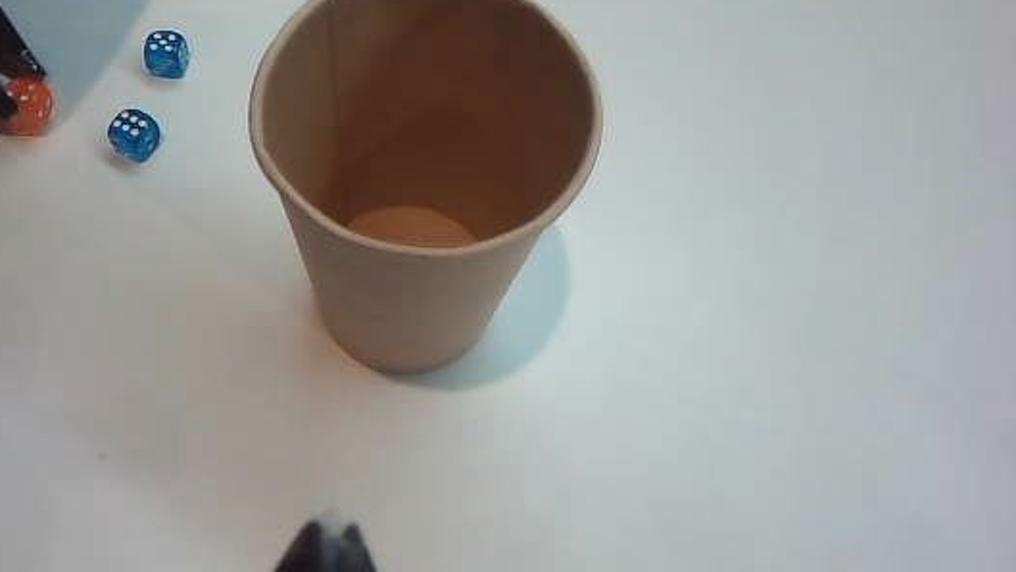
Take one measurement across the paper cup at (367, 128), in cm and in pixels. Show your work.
True size: about 6.9 cm
Edge pixels: (264, 58), (532, 240)
Size in the image = sqrt((532 - 264)^2 + (240 - 58)^2) = 324 px
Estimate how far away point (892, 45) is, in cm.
33.2
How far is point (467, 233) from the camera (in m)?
0.273
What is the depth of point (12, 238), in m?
0.268
